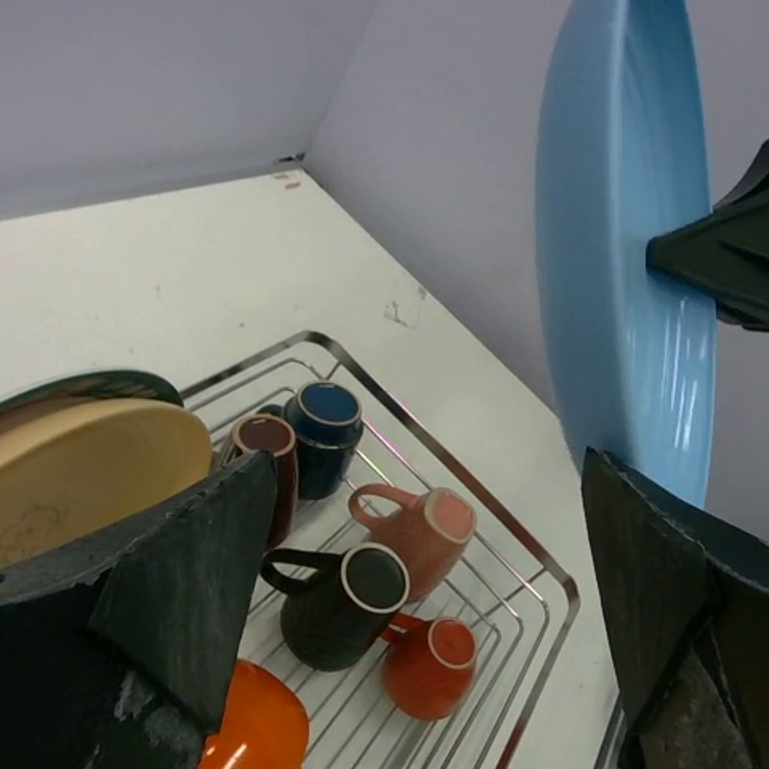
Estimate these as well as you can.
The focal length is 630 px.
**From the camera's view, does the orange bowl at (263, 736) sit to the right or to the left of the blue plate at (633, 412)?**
left

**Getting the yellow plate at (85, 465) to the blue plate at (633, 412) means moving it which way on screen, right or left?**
right

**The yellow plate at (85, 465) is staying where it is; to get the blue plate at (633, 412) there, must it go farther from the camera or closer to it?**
farther

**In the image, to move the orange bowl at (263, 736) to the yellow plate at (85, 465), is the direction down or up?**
up

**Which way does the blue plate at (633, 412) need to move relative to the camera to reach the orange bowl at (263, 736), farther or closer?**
farther

